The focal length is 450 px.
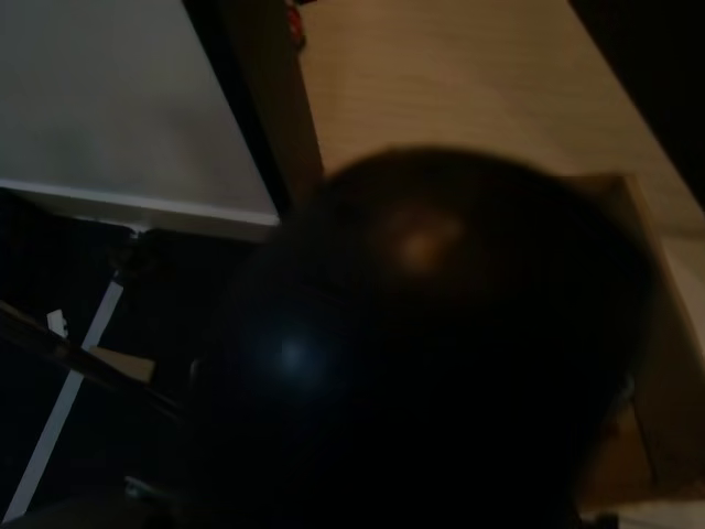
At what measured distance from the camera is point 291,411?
94 millimetres

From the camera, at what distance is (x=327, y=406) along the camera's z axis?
8.2cm

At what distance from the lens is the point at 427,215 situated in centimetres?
10.8

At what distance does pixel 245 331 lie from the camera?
0.334ft

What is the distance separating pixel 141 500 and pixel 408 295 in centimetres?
6.7

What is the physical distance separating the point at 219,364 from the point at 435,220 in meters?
0.060

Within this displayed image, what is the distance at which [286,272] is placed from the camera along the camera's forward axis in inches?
4.26

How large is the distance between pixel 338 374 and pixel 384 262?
0.027 metres

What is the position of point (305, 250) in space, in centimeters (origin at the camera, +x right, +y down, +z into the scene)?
(-1.0, -0.2, 11.1)

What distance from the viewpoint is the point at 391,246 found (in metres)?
0.102

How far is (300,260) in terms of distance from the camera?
10.9 centimetres

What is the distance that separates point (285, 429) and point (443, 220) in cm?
5.8

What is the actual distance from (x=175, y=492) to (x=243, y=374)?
0.026m

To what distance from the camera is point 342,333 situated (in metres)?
0.090

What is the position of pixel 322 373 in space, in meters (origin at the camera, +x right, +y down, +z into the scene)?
(-0.005, 0.023, 0.087)

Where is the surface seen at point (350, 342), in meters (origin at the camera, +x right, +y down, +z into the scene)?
(0.001, 0.017, 0.089)

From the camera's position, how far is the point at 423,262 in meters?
0.097
